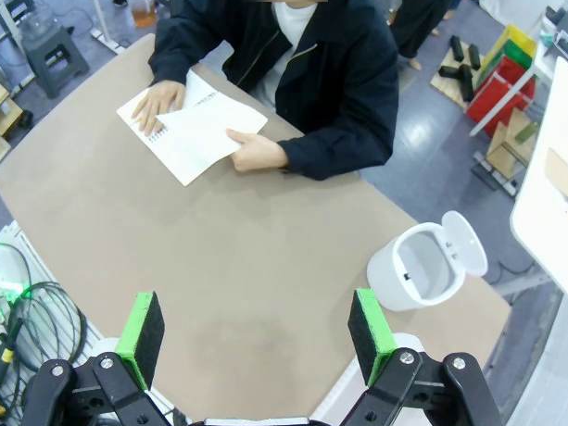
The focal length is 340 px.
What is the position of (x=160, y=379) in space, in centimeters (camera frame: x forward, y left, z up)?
(53.6, 22.5, -30.1)

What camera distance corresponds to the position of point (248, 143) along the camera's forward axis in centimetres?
65.5

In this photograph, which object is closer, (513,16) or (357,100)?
(357,100)

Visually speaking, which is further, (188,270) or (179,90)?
(179,90)

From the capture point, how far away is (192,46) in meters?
0.740

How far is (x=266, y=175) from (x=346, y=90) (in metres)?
0.244

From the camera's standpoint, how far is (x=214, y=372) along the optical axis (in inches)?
21.69

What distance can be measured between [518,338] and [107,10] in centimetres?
356.5

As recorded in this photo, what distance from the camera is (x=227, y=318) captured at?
23.15 inches

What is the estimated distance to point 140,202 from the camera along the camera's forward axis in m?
0.647

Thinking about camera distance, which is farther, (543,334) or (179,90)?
(543,334)

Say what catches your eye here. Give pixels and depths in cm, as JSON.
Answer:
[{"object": "white lidded bin", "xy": [418, 266], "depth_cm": 63.7}, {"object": "open spiral notebook", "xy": [185, 159], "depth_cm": 68.9}]

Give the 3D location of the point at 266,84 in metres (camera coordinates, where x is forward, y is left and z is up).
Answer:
(0.885, 0.049, 0.353)

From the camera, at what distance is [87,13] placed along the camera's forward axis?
2002 mm

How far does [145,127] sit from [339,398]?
0.679 meters

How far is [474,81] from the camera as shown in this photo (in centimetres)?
211.1

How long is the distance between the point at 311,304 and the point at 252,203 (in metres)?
0.228

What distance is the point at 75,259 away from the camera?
59.2 centimetres
